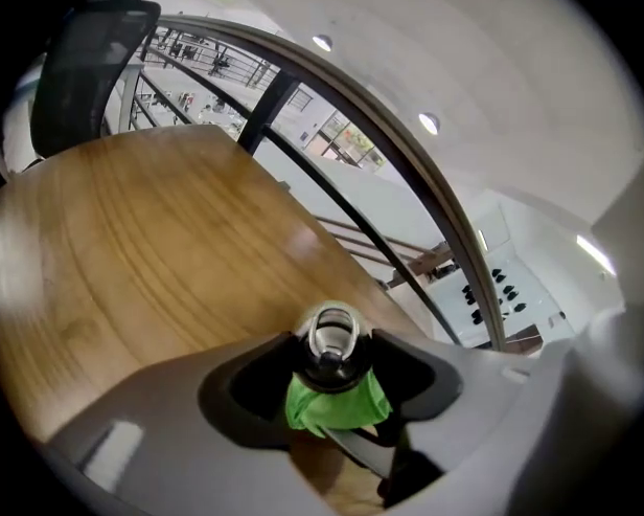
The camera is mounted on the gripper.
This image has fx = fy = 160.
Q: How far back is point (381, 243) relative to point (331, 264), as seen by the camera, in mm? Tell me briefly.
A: 118 millimeters more distance.
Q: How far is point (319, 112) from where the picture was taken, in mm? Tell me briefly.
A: Approximately 5065 millimeters.
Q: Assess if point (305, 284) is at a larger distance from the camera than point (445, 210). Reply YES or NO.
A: NO
